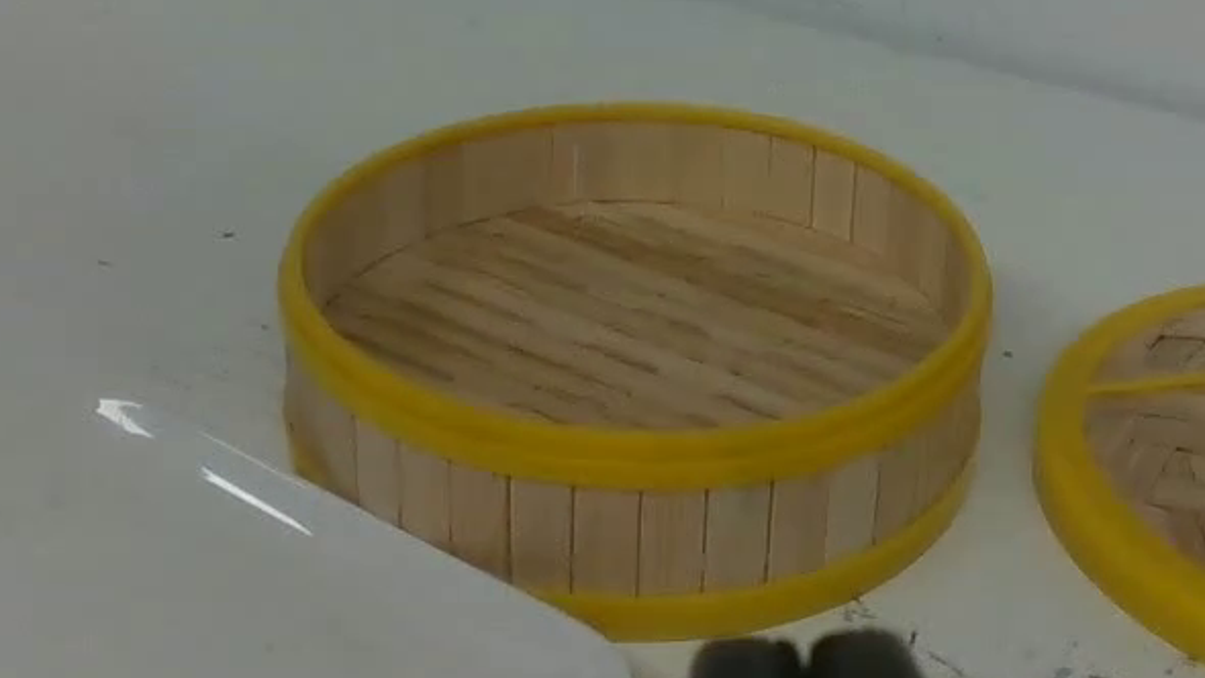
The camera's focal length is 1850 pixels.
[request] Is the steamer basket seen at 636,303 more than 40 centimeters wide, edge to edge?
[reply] Nope.
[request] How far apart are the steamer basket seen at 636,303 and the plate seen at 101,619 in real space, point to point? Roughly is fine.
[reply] 20 centimeters.
